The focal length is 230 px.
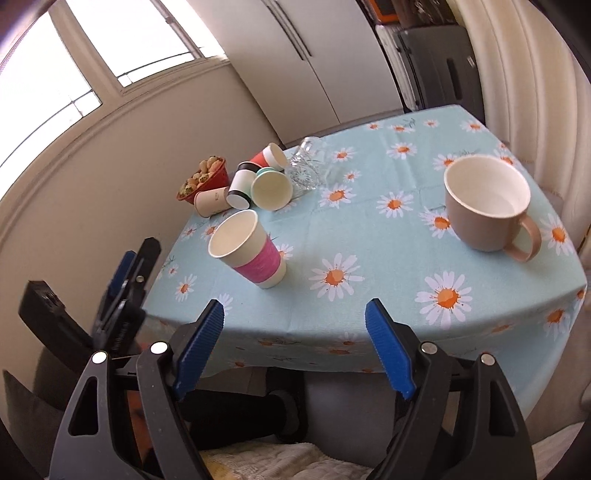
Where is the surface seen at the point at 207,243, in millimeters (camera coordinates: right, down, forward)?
(-188, -4, 475)

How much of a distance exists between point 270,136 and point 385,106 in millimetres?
908

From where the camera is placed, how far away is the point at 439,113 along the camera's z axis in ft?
1.246

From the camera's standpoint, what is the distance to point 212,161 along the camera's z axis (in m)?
0.623

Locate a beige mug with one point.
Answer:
[487,208]

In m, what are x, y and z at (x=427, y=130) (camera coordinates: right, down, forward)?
(0.274, -0.234, 0.359)

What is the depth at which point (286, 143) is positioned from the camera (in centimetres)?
173.6

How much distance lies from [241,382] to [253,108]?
171.1cm

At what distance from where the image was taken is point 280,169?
492 millimetres

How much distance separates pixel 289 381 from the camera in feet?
1.810

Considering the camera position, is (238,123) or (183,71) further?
(238,123)

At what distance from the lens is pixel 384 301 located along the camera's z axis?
0.215 metres

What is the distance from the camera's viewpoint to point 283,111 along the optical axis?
150.8 centimetres

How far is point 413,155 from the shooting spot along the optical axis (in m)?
0.335

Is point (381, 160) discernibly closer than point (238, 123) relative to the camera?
Yes

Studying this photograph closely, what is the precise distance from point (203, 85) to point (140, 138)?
1.999 feet

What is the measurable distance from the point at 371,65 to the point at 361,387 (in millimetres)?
1704

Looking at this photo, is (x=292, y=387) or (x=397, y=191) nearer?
(x=397, y=191)
